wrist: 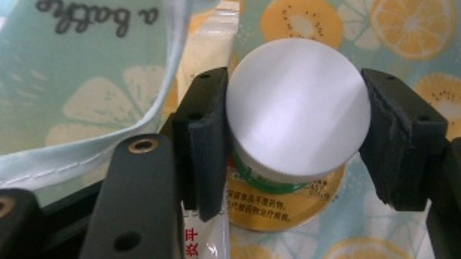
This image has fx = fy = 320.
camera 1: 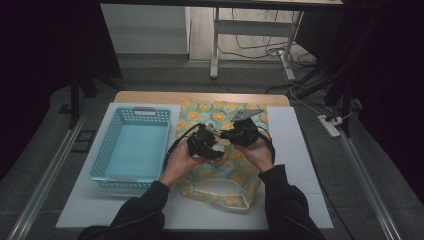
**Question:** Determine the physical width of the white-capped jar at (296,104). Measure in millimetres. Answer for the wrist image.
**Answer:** 37mm

